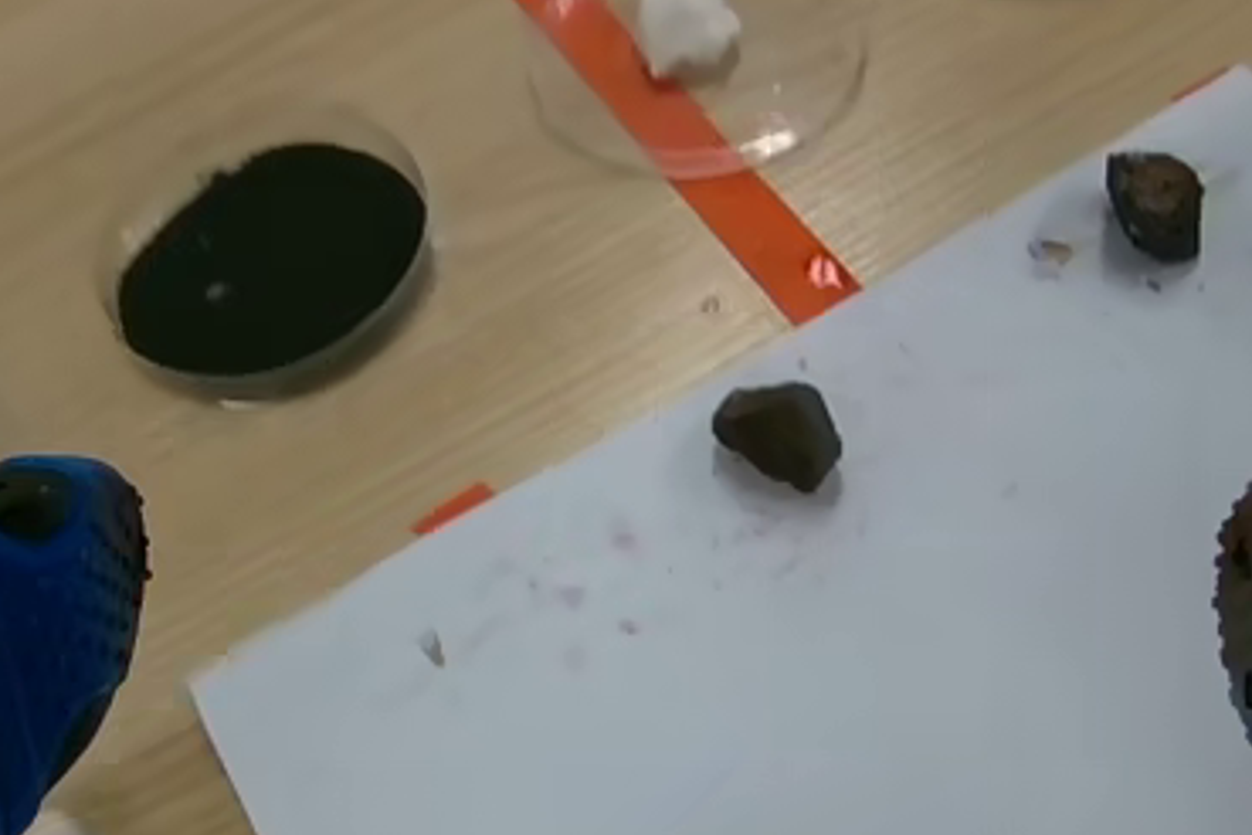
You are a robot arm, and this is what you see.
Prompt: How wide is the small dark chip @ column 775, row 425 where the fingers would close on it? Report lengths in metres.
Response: That'd be about 0.027 metres.

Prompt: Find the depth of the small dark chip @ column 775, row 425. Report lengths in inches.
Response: The camera is 11.4 inches from the small dark chip @ column 775, row 425.

